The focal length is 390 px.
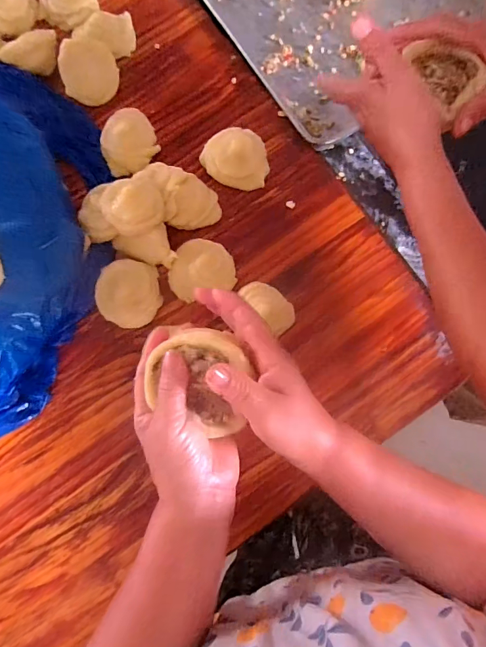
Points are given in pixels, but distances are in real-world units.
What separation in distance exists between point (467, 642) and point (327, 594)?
101 millimetres

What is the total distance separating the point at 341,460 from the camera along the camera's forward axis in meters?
0.296

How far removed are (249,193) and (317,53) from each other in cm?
26.3

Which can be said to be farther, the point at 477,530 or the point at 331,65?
the point at 331,65

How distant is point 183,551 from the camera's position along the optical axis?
29.9 cm

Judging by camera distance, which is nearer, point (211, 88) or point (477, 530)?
point (477, 530)

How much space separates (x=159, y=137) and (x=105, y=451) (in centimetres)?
44.0

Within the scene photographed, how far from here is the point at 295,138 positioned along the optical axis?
21.82 inches

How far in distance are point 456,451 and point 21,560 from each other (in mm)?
1213

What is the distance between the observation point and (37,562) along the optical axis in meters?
0.499

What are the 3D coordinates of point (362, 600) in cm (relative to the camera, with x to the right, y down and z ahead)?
(8.1, 18.7, 26.5)

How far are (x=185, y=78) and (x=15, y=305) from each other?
407mm

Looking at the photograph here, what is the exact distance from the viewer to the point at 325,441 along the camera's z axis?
0.298m

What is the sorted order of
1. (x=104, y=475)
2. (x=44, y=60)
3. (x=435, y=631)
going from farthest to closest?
(x=44, y=60) → (x=104, y=475) → (x=435, y=631)

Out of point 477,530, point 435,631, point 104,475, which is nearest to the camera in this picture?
point 435,631

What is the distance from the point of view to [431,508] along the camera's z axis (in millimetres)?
293

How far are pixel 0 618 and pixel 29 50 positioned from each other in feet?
2.486

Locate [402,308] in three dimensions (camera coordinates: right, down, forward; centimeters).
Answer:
(20.9, -2.0, 51.4)

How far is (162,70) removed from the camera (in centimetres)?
58.5

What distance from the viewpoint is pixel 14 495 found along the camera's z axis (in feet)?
1.666

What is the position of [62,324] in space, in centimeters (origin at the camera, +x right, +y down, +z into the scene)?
(-23.4, 0.1, 50.7)

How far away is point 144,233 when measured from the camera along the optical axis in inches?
19.51
